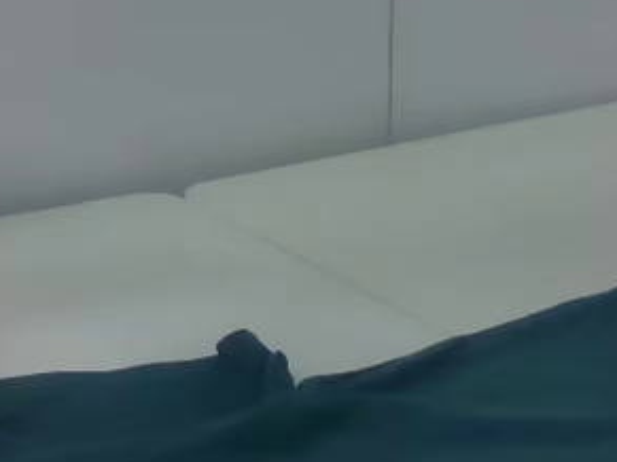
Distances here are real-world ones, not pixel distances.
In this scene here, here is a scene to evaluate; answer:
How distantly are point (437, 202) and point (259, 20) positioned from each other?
7.62 inches

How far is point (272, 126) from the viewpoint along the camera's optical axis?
98.9 centimetres

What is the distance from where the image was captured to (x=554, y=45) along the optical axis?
1110 millimetres

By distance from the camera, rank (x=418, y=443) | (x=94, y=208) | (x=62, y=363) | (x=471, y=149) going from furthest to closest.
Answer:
1. (x=471, y=149)
2. (x=94, y=208)
3. (x=62, y=363)
4. (x=418, y=443)

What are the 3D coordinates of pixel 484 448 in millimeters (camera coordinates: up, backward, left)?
(-93, -559, -75)

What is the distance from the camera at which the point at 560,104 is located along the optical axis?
44.78 inches

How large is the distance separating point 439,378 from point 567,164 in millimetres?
410

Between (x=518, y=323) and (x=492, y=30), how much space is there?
1.448 ft

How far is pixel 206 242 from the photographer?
824 millimetres

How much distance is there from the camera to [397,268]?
780 mm

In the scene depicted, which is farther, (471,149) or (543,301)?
(471,149)

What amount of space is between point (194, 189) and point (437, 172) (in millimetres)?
185

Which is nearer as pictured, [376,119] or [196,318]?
[196,318]

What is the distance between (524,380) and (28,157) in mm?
422

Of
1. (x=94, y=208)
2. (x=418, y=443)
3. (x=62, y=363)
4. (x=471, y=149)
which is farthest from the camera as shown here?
(x=471, y=149)

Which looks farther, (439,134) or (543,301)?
(439,134)

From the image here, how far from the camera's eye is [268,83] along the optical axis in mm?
975

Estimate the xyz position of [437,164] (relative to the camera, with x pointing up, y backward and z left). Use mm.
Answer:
(52, -993, -100)

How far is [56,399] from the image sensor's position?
1.971 feet

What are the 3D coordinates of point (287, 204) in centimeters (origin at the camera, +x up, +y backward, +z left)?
(1.9, -89.9, 1.5)

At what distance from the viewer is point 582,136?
1063 millimetres

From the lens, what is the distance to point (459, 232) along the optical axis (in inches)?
33.16

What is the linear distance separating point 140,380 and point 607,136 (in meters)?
0.571
